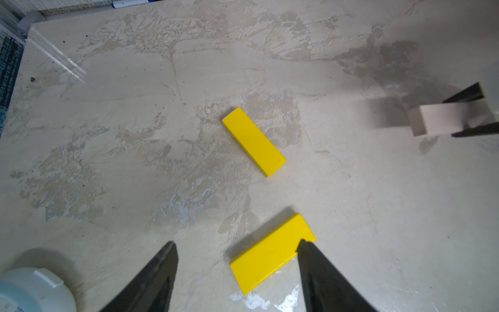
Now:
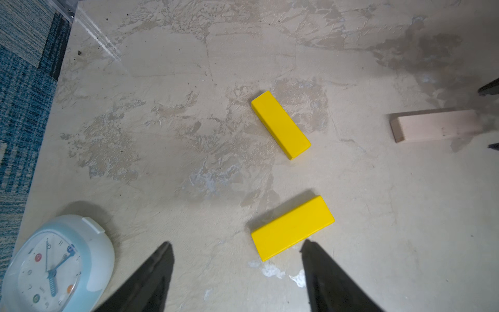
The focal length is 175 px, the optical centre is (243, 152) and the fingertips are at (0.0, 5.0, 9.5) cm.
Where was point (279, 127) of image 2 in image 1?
[252, 144]
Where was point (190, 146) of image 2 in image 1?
[160, 172]
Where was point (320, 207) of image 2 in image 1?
[300, 226]
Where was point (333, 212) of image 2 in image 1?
[313, 229]
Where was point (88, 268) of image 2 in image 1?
out of view
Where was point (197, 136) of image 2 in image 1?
[167, 161]
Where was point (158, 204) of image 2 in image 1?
[127, 242]
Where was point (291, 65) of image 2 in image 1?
[261, 79]
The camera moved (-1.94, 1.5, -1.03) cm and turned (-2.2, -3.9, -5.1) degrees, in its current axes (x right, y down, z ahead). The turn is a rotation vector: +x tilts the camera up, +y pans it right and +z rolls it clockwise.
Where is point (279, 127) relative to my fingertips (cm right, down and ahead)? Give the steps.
Same point in image 1: (252, 144)
Lens distortion: small
Without the rotation = (252, 144) rotated by (2.2, 3.9, 5.1) degrees = (265, 139)
Shift in x = 265 - 279 = -14 px
Pixels from centre = 265 - 243 = 22 px
Depth = (focal length · move right - pixels from centre · move ahead) / shift = (175 · (-1.94) - 22 · (-1.03)) / (-14) = (-339.5 - (-22.66)) / (-14) = -316.84 / (-14) = 22.6 cm
Right of the camera ≈ 4.7 cm
Down from the camera ≈ -2.9 cm
Offset = (right, down, depth) - fingertips = (4.7, -2.9, 22.6) - (0.0, 5.0, 9.5) = (4.7, -7.9, 13.1) cm
Is that point where the fingertips would close? no
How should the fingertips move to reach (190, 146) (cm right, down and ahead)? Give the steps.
Same point in image 1: (160, 172)
Lens distortion: small
Without the rotation = (160, 172) rotated by (2.2, 3.9, 5.1) degrees = (173, 158)
Shift in x = 173 - 190 = -17 px
Pixels from centre = 173 - 243 = -70 px
Depth = (focal length · move right - pixels from centre · move ahead) / shift = (175 · (-1.94) - (-70) · (-1.03)) / (-17) = (-339.5 - 72.1) / (-17) = -411.6 / (-17) = 24.2 cm
Right of the camera = (x - centre x) · depth / focal length = (190 - 243) · 24.2 / 175 = -7.3 cm
Down from the camera = (y - centre y) · depth / focal length = (146 - 152) · 24.2 / 175 = -0.8 cm
Offset = (right, down, depth) - fingertips = (-7.3, -0.8, 24.2) - (0.0, 5.0, 9.5) = (-7.3, -5.8, 14.7) cm
Is that point where the fingertips would close? no
